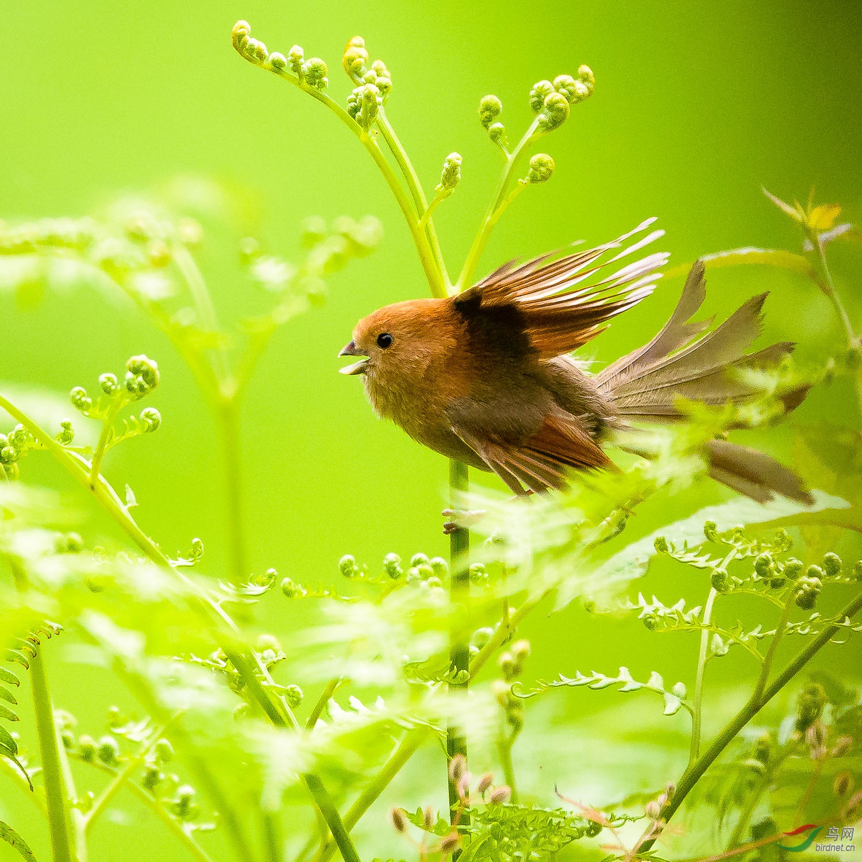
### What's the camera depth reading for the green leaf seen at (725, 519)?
about 318mm

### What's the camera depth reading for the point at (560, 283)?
about 338mm

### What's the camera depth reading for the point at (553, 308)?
about 337mm

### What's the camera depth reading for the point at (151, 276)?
about 362mm

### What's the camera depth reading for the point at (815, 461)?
about 297mm

